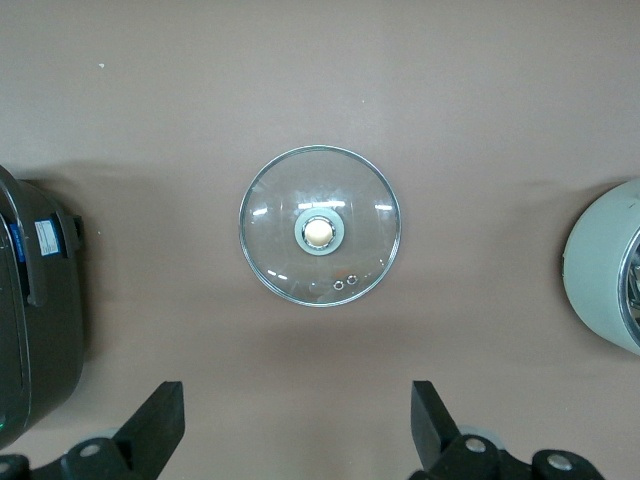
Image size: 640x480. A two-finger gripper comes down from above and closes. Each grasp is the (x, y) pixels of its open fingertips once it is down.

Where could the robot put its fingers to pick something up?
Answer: [[291, 216], [348, 242]]

